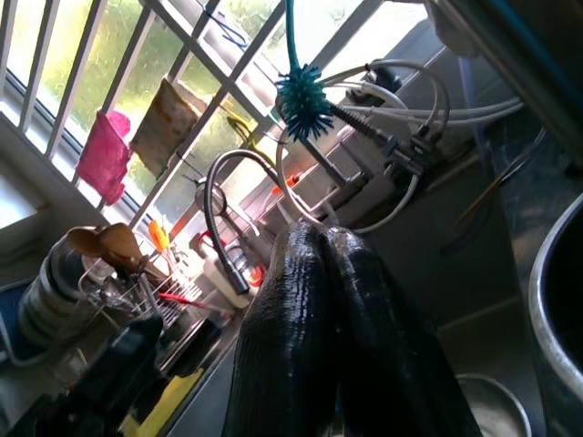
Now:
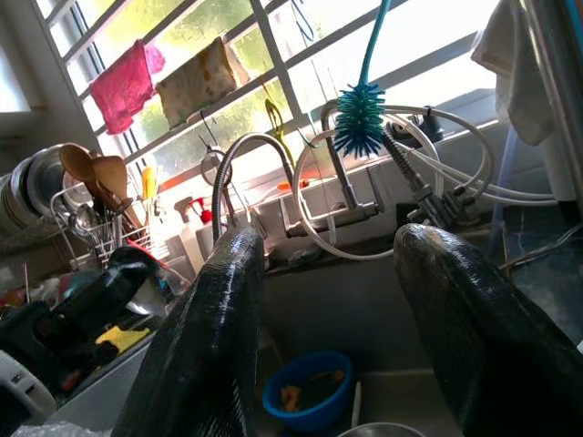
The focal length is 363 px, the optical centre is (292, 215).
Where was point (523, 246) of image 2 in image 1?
[507, 158]
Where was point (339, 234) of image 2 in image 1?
[340, 215]
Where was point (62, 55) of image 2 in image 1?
[43, 152]
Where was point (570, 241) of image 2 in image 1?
[547, 137]
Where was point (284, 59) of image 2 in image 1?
[228, 74]
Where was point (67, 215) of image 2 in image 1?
[98, 292]
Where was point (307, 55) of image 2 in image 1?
[246, 61]
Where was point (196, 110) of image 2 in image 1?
[172, 153]
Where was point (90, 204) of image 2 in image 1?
[114, 274]
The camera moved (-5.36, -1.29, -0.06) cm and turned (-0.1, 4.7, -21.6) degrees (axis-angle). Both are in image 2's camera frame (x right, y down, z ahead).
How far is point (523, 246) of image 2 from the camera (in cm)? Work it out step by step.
In image 1: (507, 158)
Lens distortion: small
With the camera's turn undone = (507, 158) rotated by (0.1, -4.7, 21.6) degrees = (475, 234)
Parallax in x = 475 - 523 = -48 px
Pixels from centre = 475 - 292 = 183 px
Depth = (focal length * move right - pixels from centre * move ahead) / parallax = (363 * (-5.36) - 183 * (-0.06)) / (-48) = (-1945.68 - (-10.98)) / (-48) = -1934.7 / (-48) = 40.3 cm
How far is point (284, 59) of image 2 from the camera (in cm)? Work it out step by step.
In image 1: (228, 74)
Lens distortion: small
With the camera's turn undone = (228, 74) rotated by (0.1, -4.7, 21.6) degrees = (255, 52)
Parallax in x = 255 - 284 = -29 px
Pixels from centre = 255 - 292 = -37 px
Depth = (focal length * move right - pixels from centre * move ahead) / parallax = (363 * (-5.36) - (-37) * (-0.06)) / (-29) = (-1945.68 - 2.22) / (-29) = -1947.9 / (-29) = 67.2 cm
